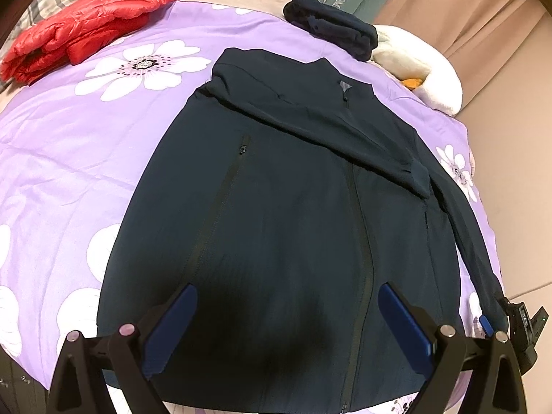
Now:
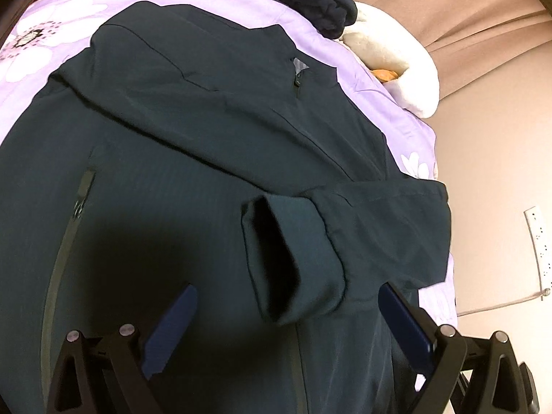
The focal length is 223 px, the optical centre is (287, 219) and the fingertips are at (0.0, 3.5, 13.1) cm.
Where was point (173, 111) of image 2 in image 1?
[280, 114]
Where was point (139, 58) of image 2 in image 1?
[251, 85]
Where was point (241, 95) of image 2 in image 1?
[314, 107]
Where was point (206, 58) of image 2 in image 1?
[288, 86]
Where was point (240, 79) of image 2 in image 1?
[310, 98]
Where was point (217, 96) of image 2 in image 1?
[301, 107]
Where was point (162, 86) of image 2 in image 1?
[269, 101]
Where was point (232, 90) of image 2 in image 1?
[307, 104]
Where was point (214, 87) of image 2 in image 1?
[296, 102]
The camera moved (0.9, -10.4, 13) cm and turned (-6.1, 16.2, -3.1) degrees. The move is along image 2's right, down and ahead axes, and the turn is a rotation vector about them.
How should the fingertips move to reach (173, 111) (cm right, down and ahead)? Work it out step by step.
Same point in image 1: (280, 114)
Lens distortion: too large to triangulate
Depth ≈ 14.9 cm
Right of the camera ≈ -9.3 cm
Down from the camera ≈ -8.9 cm
Offset = (right, down, depth) - fingertips = (-9.3, -8.9, 14.9) - (0.0, 3.5, 13.1) = (-9.3, -12.4, 1.8) cm
Would the fingertips close on that exact spot? no
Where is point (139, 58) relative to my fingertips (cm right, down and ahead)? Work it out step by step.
Same point in image 1: (251, 85)
Lens distortion: too large to triangulate
Depth ≈ 12.3 cm
Right of the camera ≈ -13.0 cm
Down from the camera ≈ -14.1 cm
Offset = (right, down, depth) - fingertips = (-13.0, -14.1, 12.3) - (0.0, 3.5, 13.1) = (-13.0, -17.6, -0.8) cm
Would the fingertips close on that exact spot? no
